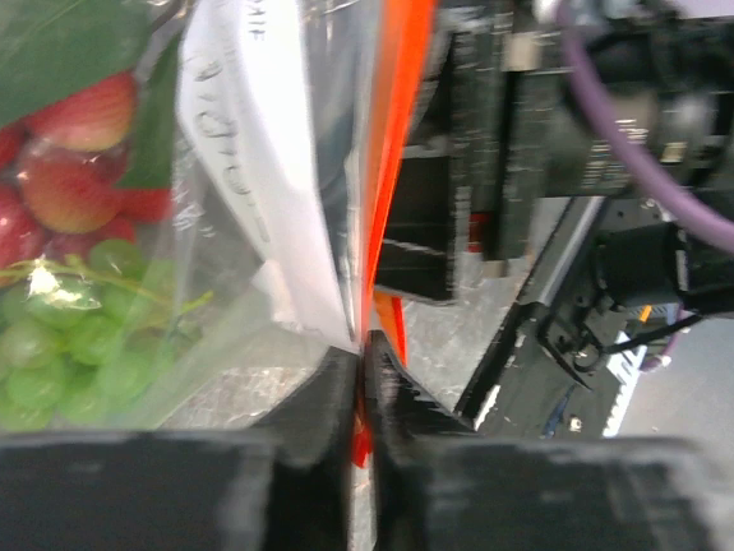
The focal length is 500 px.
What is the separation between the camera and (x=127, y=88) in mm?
184

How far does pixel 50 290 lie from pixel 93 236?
0.089 feet

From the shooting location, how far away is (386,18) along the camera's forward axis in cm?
12.3

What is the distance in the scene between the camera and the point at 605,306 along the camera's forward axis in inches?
15.76

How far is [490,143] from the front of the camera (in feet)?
0.455

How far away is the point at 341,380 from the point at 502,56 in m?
0.087

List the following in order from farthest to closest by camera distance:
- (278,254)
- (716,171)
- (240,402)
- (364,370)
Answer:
(240,402) → (716,171) → (278,254) → (364,370)

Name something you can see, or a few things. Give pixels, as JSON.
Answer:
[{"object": "bag", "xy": [253, 186]}]

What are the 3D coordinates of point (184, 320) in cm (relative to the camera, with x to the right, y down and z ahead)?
(-7.6, 1.9, 20.6)

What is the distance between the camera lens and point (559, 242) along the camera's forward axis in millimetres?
397

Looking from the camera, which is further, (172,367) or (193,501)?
(172,367)

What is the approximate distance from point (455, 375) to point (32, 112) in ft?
0.867

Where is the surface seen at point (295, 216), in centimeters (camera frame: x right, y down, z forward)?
(-1.9, -1.5, 13.0)

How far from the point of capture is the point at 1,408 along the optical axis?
0.639 feet

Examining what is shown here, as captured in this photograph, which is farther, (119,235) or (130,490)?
(119,235)

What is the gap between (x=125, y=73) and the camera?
0.183 m

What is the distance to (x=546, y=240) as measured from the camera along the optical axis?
15.48 inches

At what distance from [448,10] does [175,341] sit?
0.530ft
